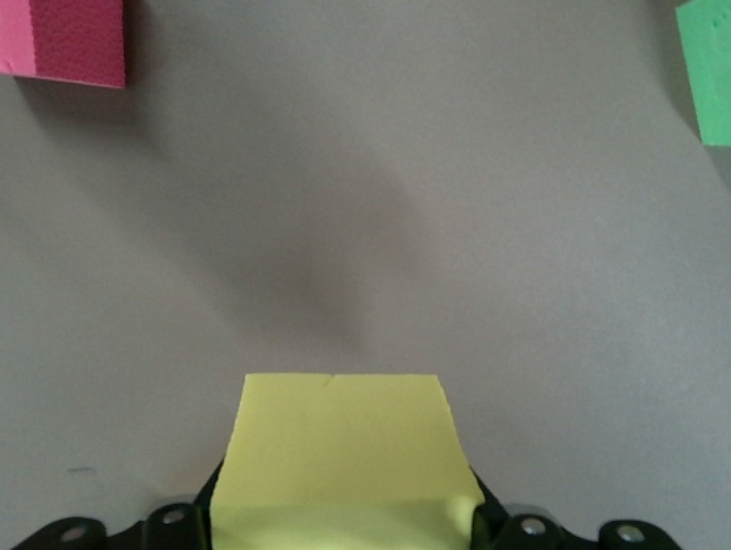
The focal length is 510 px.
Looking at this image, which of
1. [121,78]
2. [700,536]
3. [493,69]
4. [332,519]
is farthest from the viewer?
[700,536]

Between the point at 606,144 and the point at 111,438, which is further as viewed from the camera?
the point at 111,438

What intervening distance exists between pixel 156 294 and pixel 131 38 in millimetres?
130

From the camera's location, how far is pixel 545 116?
0.235 m

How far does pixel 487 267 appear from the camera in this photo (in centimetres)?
25.6

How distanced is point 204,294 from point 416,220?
0.404 feet

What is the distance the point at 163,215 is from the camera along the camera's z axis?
0.898 ft

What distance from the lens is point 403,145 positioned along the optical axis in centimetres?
24.7

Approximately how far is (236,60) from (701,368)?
0.913 ft

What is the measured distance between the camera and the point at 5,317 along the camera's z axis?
11.99 inches

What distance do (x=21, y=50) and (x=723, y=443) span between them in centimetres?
37.4

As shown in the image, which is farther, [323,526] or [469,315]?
[469,315]

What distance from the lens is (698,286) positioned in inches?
9.60

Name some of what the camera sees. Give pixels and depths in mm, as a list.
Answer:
- reddish-pink block (46, 24): 205 mm
- yellow block (337, 480): 114 mm

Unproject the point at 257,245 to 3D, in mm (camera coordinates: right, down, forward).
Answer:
(-57, -15, 271)

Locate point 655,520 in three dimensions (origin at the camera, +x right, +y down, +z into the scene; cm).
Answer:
(16.6, 14.1, 28.0)

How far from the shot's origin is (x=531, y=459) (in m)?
0.281

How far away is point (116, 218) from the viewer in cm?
27.8
